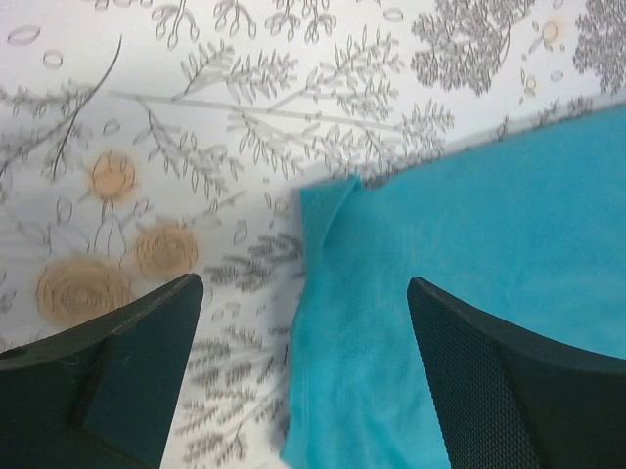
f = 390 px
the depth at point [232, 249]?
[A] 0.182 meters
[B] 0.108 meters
[A]
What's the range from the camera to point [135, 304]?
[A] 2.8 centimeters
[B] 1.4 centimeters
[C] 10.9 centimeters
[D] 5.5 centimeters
[C]
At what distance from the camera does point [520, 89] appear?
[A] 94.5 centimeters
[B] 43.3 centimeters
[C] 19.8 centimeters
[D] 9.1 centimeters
[C]
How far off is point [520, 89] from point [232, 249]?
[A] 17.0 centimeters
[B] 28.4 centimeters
[A]
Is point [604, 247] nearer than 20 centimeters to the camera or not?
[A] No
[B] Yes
[A]
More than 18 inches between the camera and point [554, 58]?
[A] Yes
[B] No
[B]
